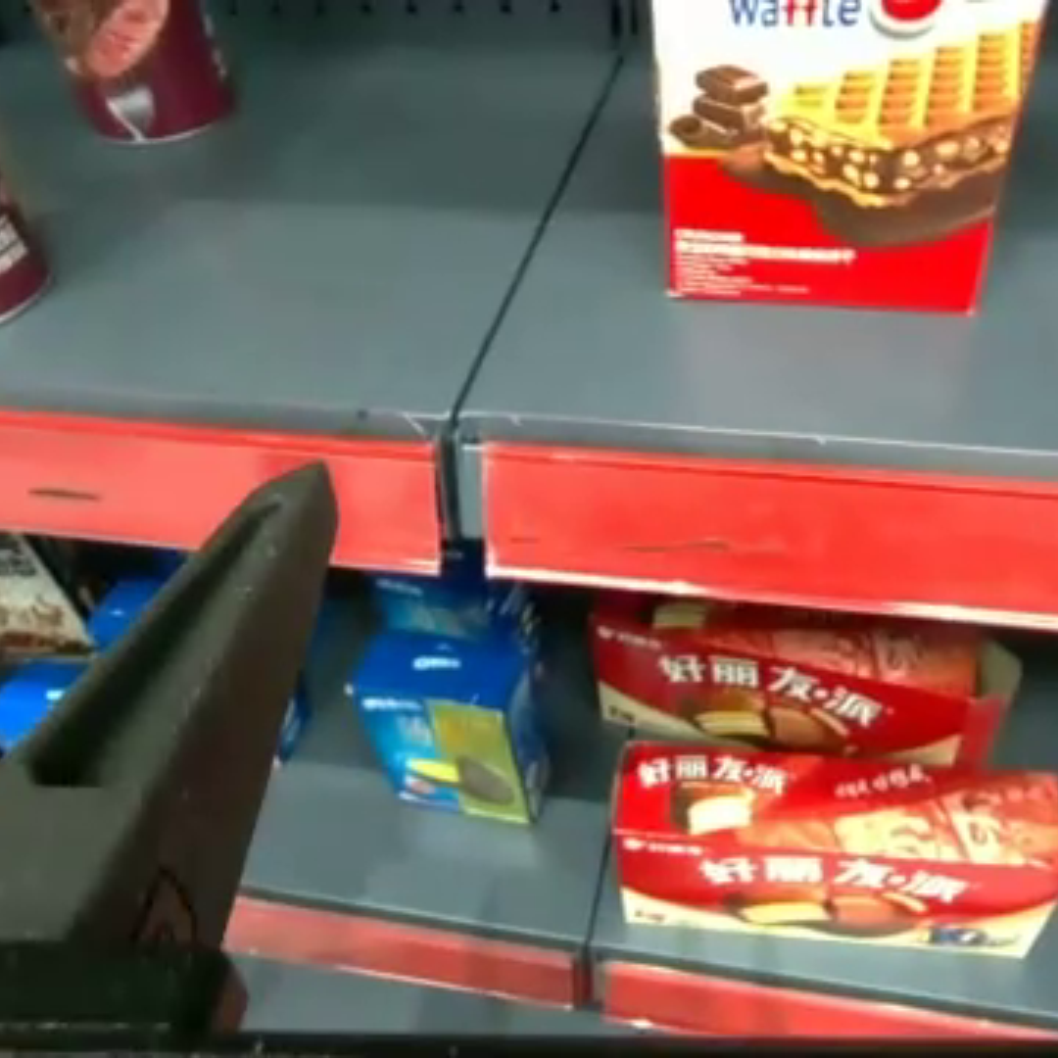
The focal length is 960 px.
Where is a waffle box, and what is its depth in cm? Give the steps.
Location: (839, 101)
Opposite edges: (662, 155), (1009, 155)
Size in the image = 1009 - 662 = 347 px
True size: about 10.1 cm
Depth = focal length * true size / size in the image = 960 * 10.1 / 347 = 27.9 cm
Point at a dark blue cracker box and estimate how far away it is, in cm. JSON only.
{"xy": [442, 689], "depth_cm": 57.8}
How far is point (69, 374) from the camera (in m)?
0.312
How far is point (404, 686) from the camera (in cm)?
58.2
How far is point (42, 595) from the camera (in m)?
0.711
